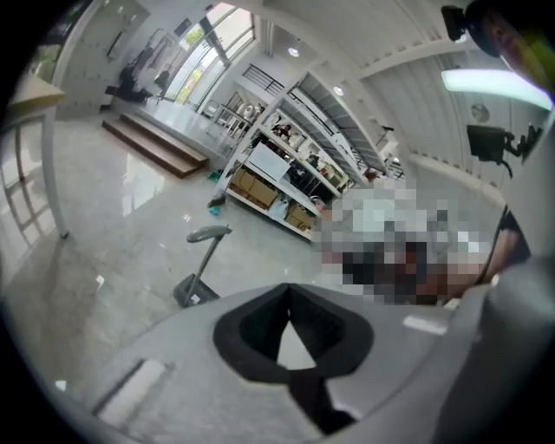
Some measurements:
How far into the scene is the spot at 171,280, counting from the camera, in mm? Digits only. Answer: 598
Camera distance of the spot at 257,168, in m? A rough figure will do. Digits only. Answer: 1.41
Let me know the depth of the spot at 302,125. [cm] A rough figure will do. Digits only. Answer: 166
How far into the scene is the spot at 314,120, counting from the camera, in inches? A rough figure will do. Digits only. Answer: 47
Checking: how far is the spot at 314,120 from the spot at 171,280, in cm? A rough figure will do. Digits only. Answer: 186
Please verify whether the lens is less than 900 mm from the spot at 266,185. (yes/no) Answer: no
